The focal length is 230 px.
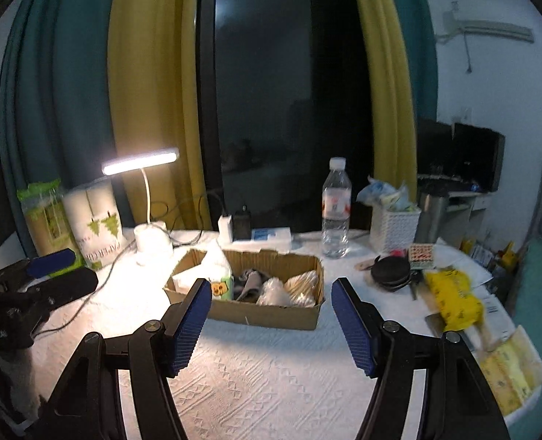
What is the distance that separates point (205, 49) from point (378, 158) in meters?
0.867

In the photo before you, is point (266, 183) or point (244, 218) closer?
point (244, 218)

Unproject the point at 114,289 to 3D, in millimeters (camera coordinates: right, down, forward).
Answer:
(-350, 156, 401)

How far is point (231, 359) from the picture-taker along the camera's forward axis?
283mm

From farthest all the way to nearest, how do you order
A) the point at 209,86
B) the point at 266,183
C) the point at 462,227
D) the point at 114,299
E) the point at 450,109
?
the point at 450,109, the point at 462,227, the point at 266,183, the point at 209,86, the point at 114,299

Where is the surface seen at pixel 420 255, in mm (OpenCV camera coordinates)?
(326, 77, 411)

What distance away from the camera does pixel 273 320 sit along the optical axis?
0.323m

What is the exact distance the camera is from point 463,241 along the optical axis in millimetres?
1287

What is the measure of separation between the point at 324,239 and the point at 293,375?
31.3cm

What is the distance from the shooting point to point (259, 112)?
881 millimetres

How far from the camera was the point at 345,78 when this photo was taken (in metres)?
0.936

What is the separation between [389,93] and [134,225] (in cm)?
115.6

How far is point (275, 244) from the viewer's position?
546 millimetres

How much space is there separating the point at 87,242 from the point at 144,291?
20.9 cm

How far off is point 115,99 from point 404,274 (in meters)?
0.866

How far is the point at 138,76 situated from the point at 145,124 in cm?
15.6

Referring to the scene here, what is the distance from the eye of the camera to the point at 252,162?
0.952m

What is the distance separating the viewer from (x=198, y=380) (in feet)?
0.804

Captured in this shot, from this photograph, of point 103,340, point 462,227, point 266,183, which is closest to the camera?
point 103,340

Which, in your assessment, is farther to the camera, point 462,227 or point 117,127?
point 462,227

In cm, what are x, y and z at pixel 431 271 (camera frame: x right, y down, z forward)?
(33.1, 10.5, 37.1)

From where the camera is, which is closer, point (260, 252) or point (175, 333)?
point (175, 333)

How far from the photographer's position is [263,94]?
2.808 feet
